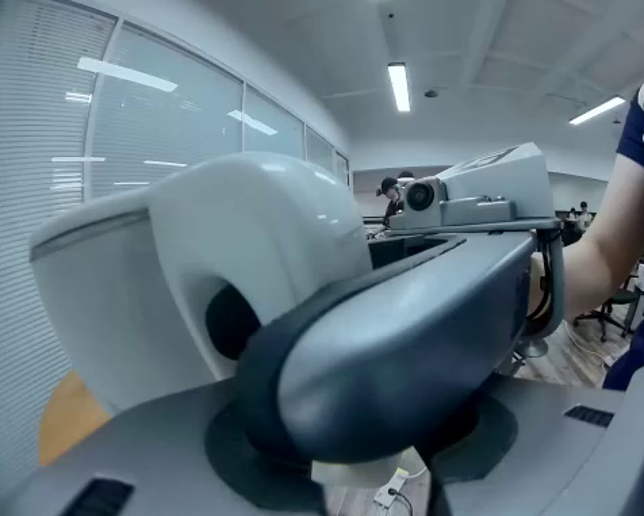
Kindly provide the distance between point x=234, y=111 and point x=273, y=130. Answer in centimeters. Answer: 52.1cm
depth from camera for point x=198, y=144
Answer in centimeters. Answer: 114.0cm
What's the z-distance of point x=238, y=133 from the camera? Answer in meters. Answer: 1.436m
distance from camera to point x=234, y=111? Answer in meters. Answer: 1.358m
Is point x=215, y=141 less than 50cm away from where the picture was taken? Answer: no
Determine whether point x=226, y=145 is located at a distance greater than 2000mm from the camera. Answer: no
